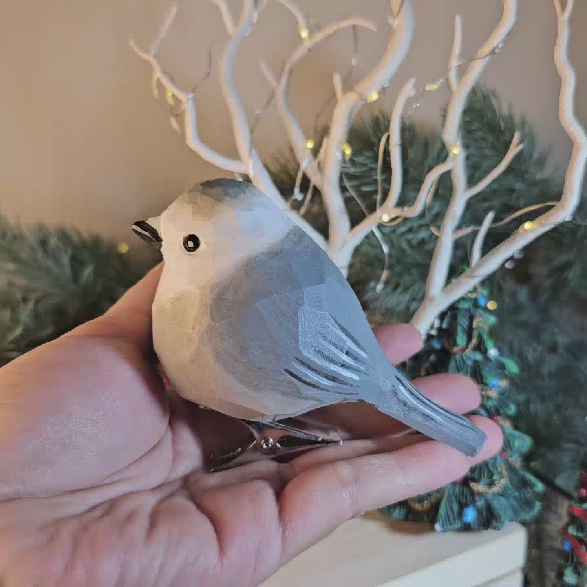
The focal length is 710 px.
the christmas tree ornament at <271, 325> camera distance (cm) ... 16.2
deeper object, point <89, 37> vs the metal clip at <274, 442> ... point <89, 37>
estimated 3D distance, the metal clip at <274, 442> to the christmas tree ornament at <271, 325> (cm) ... 5.3
